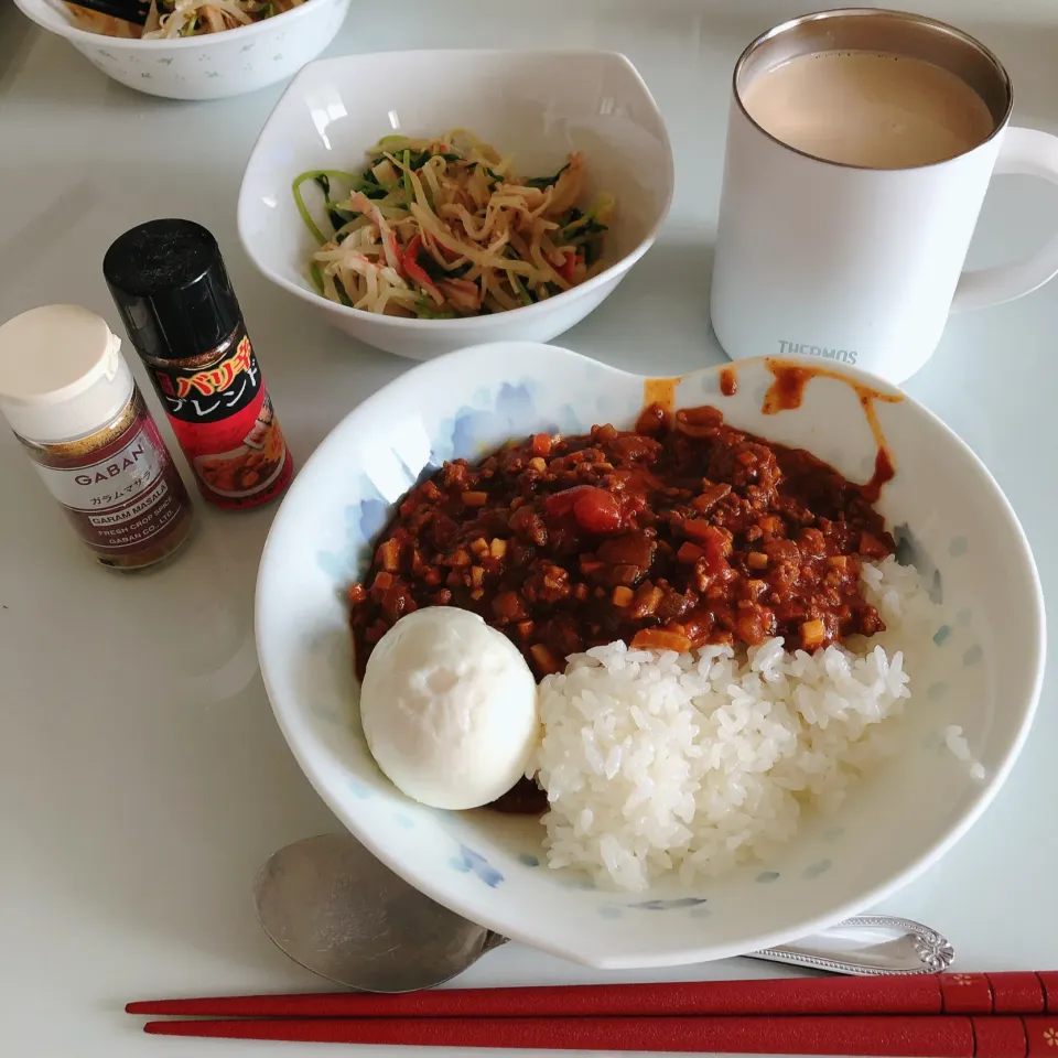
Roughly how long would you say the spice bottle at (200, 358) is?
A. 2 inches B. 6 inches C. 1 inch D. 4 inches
D. 4 inches
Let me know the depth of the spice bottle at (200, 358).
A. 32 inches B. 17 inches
B. 17 inches
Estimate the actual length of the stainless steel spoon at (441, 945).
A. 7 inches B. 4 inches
A. 7 inches
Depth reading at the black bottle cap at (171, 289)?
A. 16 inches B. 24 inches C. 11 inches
A. 16 inches
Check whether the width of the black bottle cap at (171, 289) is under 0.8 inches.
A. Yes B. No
B. No
